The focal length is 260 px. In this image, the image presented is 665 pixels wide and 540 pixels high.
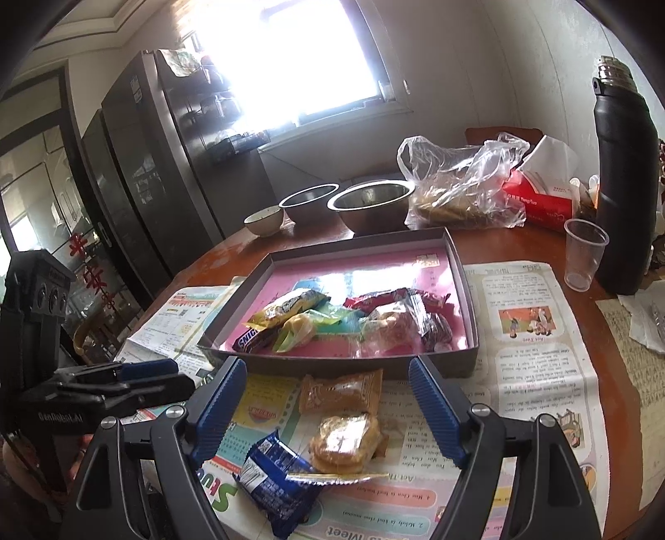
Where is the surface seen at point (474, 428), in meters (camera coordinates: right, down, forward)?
(0.048, 0.045, 0.065)

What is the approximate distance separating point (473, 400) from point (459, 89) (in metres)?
1.44

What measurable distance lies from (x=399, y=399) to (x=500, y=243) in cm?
30.2

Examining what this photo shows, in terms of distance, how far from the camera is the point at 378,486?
144 millimetres

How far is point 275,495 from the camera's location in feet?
0.45

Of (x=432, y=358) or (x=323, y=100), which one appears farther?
(x=323, y=100)

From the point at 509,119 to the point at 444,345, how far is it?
1468 mm

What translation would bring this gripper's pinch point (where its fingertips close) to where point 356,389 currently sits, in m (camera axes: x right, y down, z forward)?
(0.020, 0.043, 0.065)

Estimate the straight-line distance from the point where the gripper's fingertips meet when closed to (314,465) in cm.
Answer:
9.2

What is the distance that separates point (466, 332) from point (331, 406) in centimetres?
14.0

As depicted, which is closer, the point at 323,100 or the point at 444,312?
the point at 444,312

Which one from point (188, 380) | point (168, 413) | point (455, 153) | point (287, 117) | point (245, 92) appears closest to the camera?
point (168, 413)

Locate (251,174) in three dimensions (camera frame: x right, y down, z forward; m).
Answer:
(-0.440, -0.653, 1.287)

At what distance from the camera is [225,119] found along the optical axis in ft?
3.02

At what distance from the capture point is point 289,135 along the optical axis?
1273 mm

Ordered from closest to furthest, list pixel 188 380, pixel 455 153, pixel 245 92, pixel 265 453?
1. pixel 188 380
2. pixel 265 453
3. pixel 455 153
4. pixel 245 92

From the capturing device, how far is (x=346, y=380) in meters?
0.20

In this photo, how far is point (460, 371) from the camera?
0.19m

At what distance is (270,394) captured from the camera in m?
0.24

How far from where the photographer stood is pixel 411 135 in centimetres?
112.3

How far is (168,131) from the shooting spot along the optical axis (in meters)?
0.75

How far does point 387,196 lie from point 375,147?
0.93 m

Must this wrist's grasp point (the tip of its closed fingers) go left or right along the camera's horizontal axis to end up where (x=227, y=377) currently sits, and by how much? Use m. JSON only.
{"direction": "left", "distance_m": 0.044}

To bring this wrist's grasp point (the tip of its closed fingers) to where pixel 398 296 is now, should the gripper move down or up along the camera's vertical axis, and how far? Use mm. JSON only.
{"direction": "up", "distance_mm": 30}

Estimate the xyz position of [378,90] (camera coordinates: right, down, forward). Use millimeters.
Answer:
(269, -1105, 1075)

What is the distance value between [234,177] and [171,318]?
0.96 metres

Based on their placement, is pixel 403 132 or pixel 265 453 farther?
pixel 403 132
